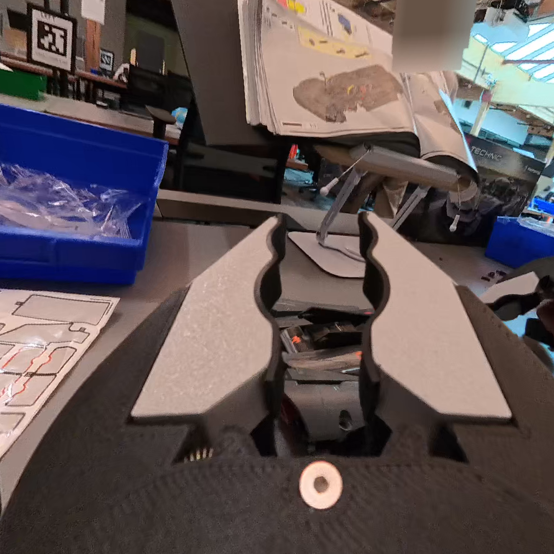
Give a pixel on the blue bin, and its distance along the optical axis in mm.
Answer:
[52, 241], 290 mm

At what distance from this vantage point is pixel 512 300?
13.52 inches

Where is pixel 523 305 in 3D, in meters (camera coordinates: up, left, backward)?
(-0.031, -0.279, -0.343)

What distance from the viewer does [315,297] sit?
399mm

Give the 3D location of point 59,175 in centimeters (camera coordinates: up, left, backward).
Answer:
(14.9, 29.7, -51.4)

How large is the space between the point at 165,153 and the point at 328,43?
0.278 metres

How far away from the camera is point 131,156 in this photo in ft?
1.712

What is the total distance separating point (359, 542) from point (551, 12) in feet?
18.566

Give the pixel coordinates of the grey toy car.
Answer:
(322, 354)

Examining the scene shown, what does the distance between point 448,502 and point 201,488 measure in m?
0.035

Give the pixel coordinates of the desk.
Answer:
[174,254]

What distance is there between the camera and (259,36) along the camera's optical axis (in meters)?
0.396

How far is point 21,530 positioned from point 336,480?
0.149ft

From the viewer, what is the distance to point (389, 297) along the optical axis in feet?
0.284

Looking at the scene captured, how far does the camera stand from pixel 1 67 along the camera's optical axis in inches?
60.69

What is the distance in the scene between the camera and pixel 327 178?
4.023 metres

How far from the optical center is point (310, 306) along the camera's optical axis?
23.5 cm
